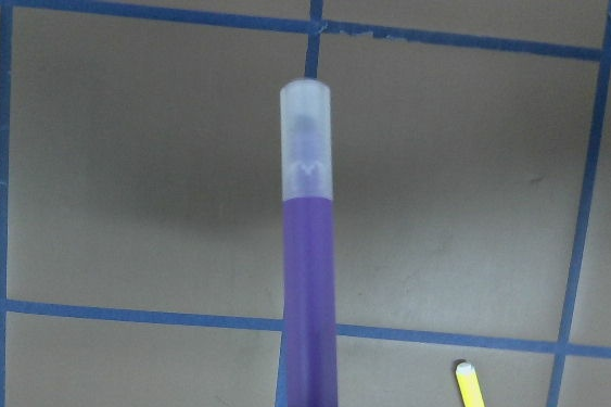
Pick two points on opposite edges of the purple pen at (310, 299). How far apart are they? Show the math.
Physical size ≈ 1.5 cm
Opposite edges: (284, 300), (333, 299)
Size in pixels = √((333 − 284)² + (300 − 299)²) = 49 px
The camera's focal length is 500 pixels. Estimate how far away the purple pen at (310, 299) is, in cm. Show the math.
Distance = focal length × physical size / size in pixels = 500 × 1.5 / 49 = 15.3 cm
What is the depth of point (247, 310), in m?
0.424
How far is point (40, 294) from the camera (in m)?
0.417
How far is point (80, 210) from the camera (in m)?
0.410
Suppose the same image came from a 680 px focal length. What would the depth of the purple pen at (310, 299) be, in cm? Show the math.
Distance = focal length × physical size / size in pixels = 680 × 1.5 / 49 = 20.8 cm
